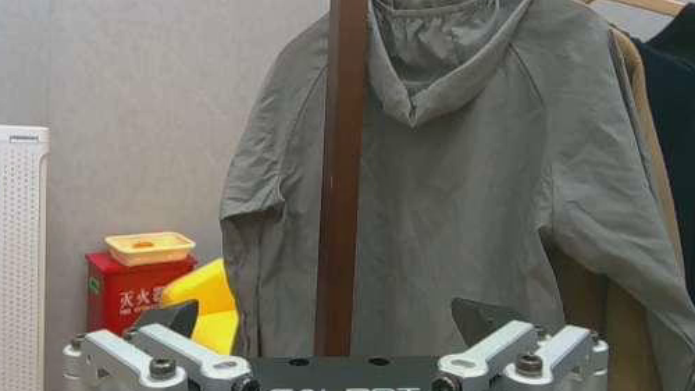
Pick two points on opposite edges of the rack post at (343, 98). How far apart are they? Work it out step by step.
Real size ≈ 4.4 cm
Edges: (326, 98), (363, 99)
Size in the image = √((363 - 326)² + (99 - 98)²) = 37 px
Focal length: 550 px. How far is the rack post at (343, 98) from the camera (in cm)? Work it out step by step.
Depth = focal length · real size / size in the image = 550 · 4.4 / 37 = 65.4 cm
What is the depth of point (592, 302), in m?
0.587
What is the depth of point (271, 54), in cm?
233.0
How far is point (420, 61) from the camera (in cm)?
63.5
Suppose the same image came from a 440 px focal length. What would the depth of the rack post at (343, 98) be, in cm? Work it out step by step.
Depth = focal length · real size / size in the image = 440 · 4.4 / 37 = 52.3 cm
